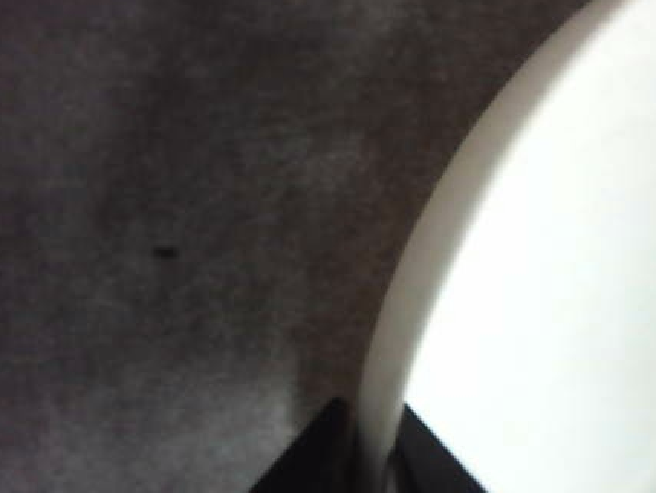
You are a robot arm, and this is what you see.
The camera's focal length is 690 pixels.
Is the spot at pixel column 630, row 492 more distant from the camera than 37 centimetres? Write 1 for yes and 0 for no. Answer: 0
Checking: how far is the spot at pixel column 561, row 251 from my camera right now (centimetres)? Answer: 14.9 centimetres
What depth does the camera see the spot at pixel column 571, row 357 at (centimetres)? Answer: 16.5 centimetres
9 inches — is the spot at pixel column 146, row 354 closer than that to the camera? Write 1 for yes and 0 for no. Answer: 1
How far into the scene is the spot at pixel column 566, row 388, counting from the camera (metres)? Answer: 0.169 metres
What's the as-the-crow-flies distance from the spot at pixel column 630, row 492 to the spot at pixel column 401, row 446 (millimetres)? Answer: 134 millimetres
